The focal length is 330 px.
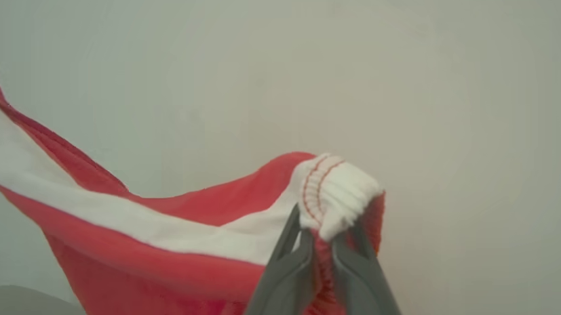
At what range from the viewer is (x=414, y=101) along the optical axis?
29.7 cm

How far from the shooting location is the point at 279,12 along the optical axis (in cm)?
36.6

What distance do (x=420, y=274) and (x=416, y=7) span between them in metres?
0.253

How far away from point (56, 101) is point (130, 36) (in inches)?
10.59

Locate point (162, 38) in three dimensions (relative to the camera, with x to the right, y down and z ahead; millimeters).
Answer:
(-149, -151, 478)

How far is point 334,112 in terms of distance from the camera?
347 mm

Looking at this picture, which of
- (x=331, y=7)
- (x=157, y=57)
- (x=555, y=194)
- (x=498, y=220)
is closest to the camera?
(x=555, y=194)

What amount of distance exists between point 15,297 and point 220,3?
0.588 meters

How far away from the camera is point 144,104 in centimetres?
52.4

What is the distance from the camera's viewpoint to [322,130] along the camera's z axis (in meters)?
0.358

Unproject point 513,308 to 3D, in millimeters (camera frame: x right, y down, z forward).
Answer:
(218, 141, 264)

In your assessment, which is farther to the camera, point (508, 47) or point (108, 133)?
point (108, 133)

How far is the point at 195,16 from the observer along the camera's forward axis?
1.433 ft

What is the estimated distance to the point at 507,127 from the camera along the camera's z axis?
0.253 meters

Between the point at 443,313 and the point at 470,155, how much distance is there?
0.551 feet

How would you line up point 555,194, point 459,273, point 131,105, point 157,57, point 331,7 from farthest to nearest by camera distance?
point 131,105 > point 157,57 > point 331,7 > point 459,273 > point 555,194

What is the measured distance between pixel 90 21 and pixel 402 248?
0.573 metres

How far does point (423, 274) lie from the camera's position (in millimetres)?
312

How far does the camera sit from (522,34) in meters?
0.239

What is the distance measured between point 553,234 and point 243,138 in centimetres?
34.1

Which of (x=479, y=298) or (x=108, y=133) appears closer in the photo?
(x=479, y=298)

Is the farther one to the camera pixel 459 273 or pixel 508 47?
pixel 459 273

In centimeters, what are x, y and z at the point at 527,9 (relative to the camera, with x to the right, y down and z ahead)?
(18.6, -11.4, 23.6)
